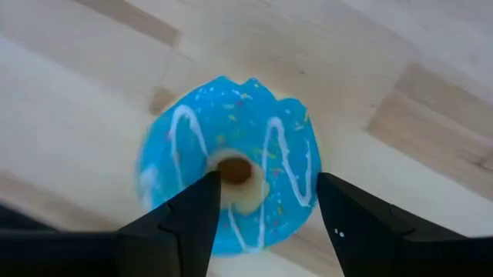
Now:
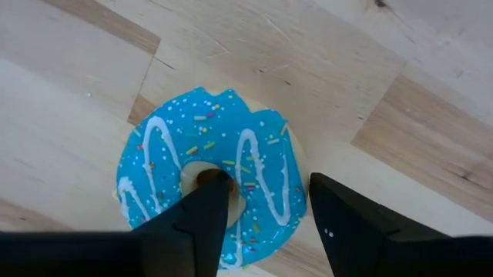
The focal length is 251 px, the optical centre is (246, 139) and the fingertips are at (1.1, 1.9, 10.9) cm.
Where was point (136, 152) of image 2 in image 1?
[164, 140]
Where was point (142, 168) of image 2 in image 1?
[169, 156]
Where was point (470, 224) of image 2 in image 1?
[485, 211]
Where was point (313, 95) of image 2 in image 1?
[329, 83]
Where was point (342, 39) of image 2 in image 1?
[356, 29]
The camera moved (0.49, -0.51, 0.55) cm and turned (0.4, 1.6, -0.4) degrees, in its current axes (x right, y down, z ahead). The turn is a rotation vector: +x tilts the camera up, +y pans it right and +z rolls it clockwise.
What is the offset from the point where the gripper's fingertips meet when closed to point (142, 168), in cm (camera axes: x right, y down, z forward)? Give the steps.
Same point in image 1: (169, 156)
Lens distortion: small
Without the rotation = (169, 156) rotated by (-0.4, -1.6, 0.4) degrees = (161, 157)
Shift in x = 161 - 142 = 19 px
Pixels from centre = 161 - 246 = -85 px
Depth = (focal length * move right - pixels from centre * move ahead) / shift = (251 * 0.49 - (-85) * 0.55) / 19 = (122.99 - (-46.75)) / 19 = 169.74 / 19 = 8.9 cm
Right of the camera = (x - centre x) * depth / focal length = (142 - 246) * 8.9 / 251 = -3.7 cm
Down from the camera = (y - centre y) * depth / focal length = (168 - 139) * 8.9 / 251 = 1.0 cm
Offset = (right, down, depth) - fingertips = (-3.7, 1.0, 8.9) - (1.1, 1.9, 10.9) = (-4.8, -0.9, -2.0) cm
Between the fingers? maybe
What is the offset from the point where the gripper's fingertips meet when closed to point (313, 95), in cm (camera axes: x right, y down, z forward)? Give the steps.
Same point in image 1: (329, 83)
Lens distortion: small
Without the rotation = (329, 83) rotated by (-0.4, -1.6, 0.4) degrees = (322, 86)
Shift in x = 322 - 313 = 9 px, too small to triangulate
Depth by eye ~ 11.5 cm
Right of the camera = (x - centre x) * depth / focal length = (313 - 246) * 11.5 / 251 = 3.1 cm
Down from the camera = (y - centre y) * depth / focal length = (95 - 139) * 11.5 / 251 = -2.0 cm
Offset = (right, down, depth) - fingertips = (3.1, -2.0, 11.5) - (1.1, 1.9, 10.9) = (2.0, -3.9, 0.6) cm
Between the fingers? no
